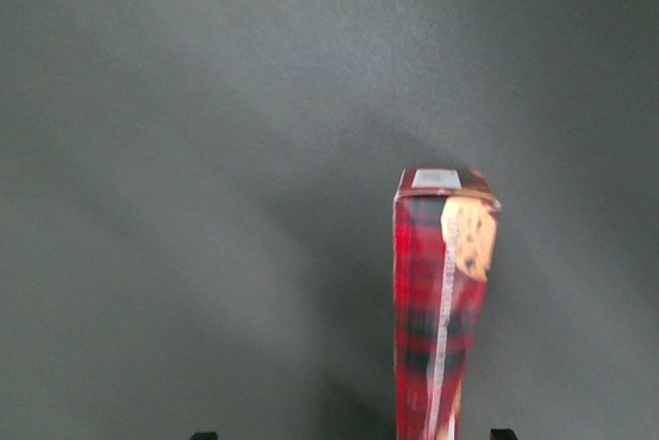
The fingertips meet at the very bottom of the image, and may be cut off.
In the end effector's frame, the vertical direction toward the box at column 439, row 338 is up.
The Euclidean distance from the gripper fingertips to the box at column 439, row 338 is 5.7 cm.
